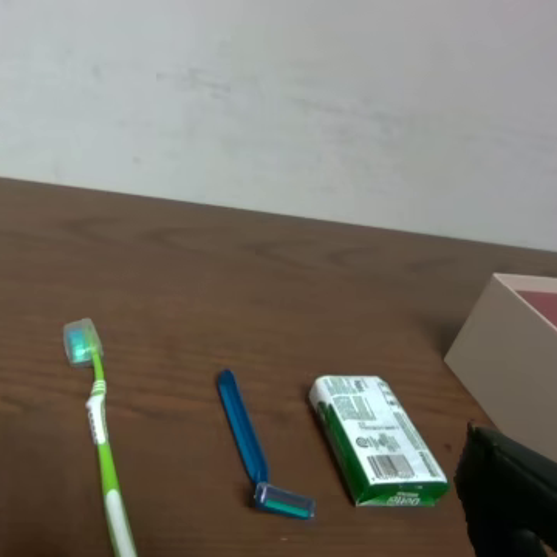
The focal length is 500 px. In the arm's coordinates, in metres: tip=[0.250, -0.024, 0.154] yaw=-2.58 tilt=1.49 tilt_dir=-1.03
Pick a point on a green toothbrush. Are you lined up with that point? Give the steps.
Green toothbrush: at (84, 347)
Where the gripper would land if it went straight down: below the picture
Error right in the picture ≈ -0.053 m
Error up in the picture ≈ 0.208 m
Picture right, in the arm's axes = (cos(yaw), sin(yaw)) = (cos(-2.58), sin(-2.58)) = (-0.846, -0.533)
Picture up, in the arm's axes = (-sin(yaw), cos(yaw)) = (0.533, -0.846)
Move = error right · picture right + error up · picture up = -0.053 · (-0.846, -0.533) + 0.208 · (0.533, -0.846) = (0.156, -0.148) m
Target = tip + move = (0.250, -0.024) + (0.156, -0.148) = (0.406, -0.172) m
Distance to move = √(0.156² + (-0.148)²) = 0.215 m
Lined up (within 0.02 m)? 0.215 ≥ 0.02, so no
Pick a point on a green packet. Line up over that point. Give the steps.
Green packet: at (389, 466)
Where the gripper would land if it went straight down: below the picture
Error right in the picture ≈ 0.138 m
Error up in the picture ≈ 0.129 m
Picture right, in the arm's axes = (cos(yaw), sin(yaw)) = (cos(-2.58), sin(-2.58)) = (-0.846, -0.533)
Picture up, in the arm's axes = (-sin(yaw), cos(yaw)) = (0.533, -0.846)
Move = error right · picture right + error up · picture up = 0.138 · (-0.846, -0.533) + 0.129 · (0.533, -0.846) = (-0.048, -0.183) m
Target = tip + move = (0.250, -0.024) + (-0.048, -0.183) = (0.202, -0.207) m
Distance to move = √((-0.048)² + (-0.183)²) = 0.189 m
Lined up already (within 0.02 m)? 0.189 ≥ 0.02, so no
